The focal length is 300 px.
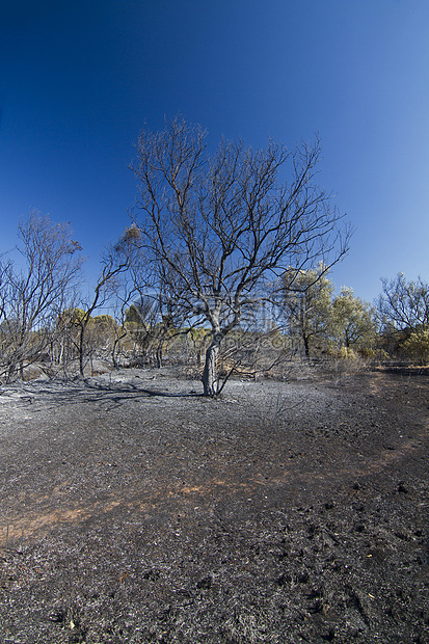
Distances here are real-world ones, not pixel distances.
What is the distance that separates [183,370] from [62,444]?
8.30 m

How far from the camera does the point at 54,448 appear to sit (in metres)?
4.04

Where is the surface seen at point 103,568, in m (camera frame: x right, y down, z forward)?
(-0.66, 1.46, 1.79)

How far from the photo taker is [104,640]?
133cm

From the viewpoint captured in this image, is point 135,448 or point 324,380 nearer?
point 135,448

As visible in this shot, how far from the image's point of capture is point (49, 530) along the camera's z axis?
223 cm

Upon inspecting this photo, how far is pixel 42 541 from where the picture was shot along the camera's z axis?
2.09 meters

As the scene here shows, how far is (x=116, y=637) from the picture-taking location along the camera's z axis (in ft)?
4.42

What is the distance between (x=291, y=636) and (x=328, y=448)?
9.89 ft

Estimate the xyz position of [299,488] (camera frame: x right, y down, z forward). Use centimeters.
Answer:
(81, 158, 287)

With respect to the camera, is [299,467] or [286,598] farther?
[299,467]

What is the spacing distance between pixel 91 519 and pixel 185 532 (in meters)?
0.76

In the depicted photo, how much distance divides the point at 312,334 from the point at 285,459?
18.3 meters

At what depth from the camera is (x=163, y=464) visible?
351 centimetres

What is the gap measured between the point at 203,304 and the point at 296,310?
296 cm

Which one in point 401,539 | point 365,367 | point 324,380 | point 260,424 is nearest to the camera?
point 401,539

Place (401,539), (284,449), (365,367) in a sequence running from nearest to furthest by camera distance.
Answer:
(401,539), (284,449), (365,367)

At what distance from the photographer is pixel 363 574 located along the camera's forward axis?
5.63 feet

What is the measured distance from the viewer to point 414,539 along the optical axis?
2061 millimetres

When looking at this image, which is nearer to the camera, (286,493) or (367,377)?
(286,493)

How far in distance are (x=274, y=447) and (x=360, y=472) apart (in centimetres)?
115

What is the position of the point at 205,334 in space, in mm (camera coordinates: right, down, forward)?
(-374, 520, 12141)

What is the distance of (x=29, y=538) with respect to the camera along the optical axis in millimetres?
2127
